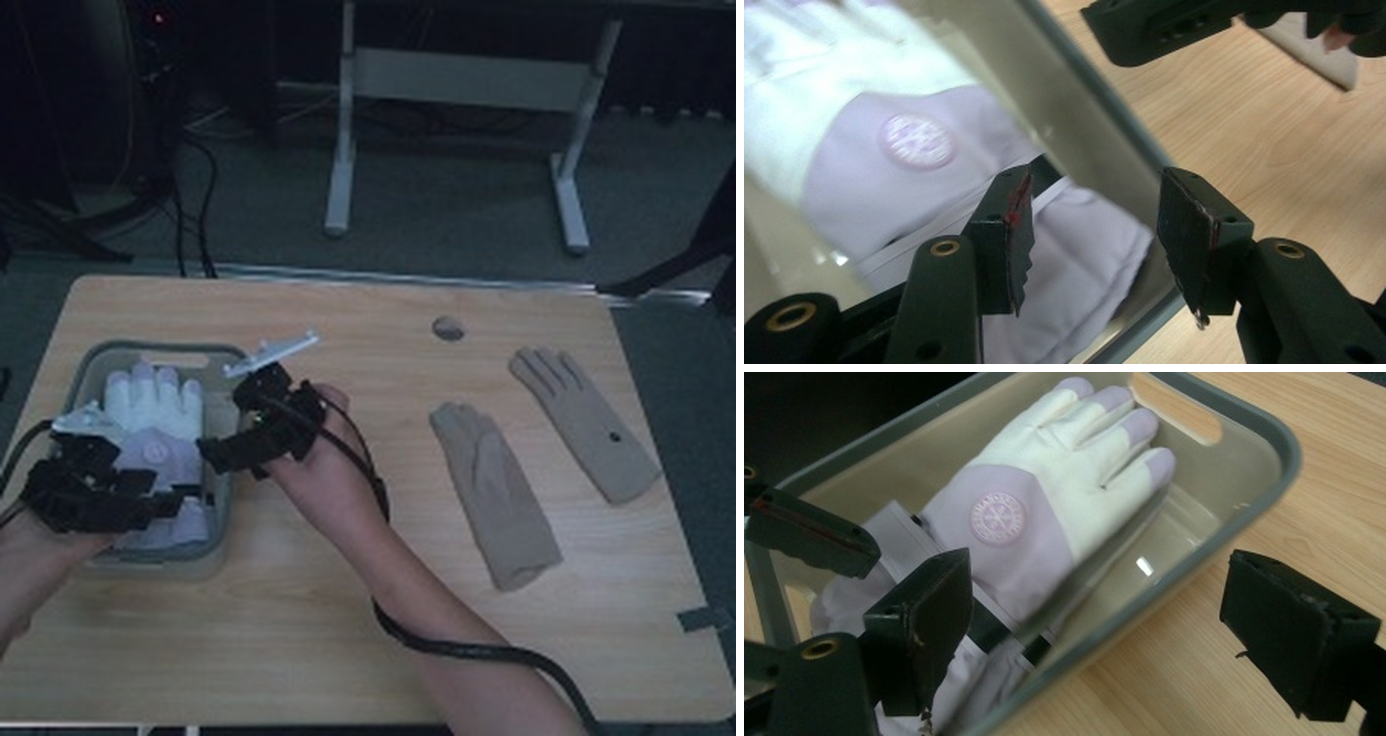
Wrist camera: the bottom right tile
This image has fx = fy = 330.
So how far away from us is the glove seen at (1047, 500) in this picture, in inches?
7.3

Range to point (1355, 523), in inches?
9.2

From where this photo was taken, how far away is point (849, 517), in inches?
9.0

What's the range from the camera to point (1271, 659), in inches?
3.0

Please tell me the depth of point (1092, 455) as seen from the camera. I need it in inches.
7.7

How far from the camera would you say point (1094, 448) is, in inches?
7.8

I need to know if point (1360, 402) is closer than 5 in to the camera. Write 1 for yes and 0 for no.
0

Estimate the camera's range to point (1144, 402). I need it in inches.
9.3

